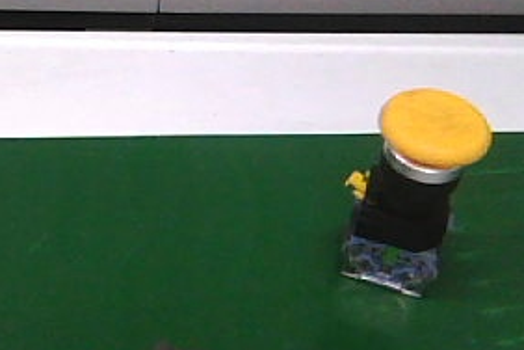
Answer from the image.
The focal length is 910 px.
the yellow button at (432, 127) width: 37 millimeters
